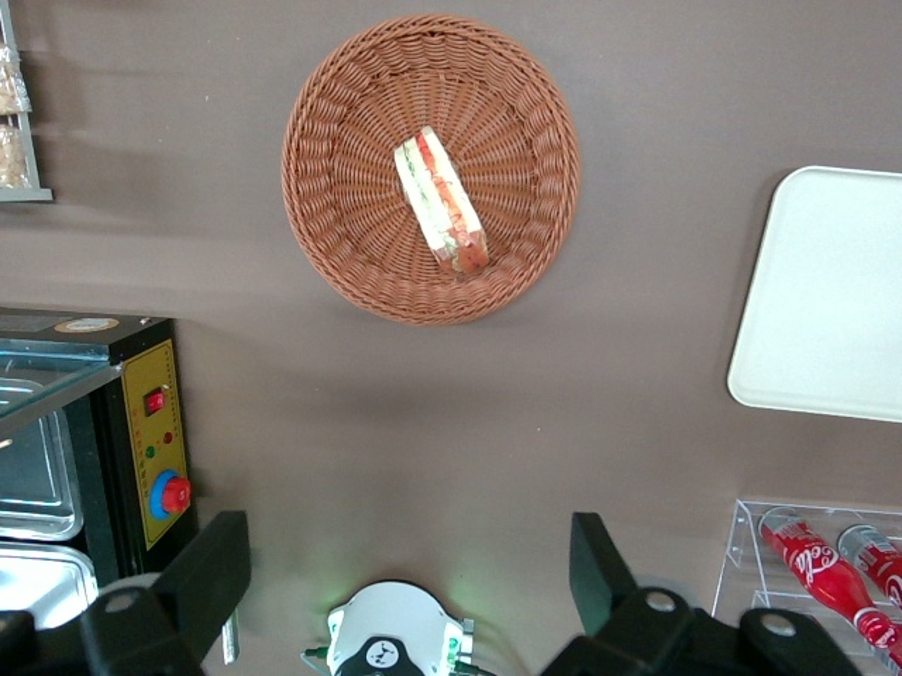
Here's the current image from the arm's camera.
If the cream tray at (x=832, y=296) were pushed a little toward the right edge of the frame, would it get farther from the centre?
yes

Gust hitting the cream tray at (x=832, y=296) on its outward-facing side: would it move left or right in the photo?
left

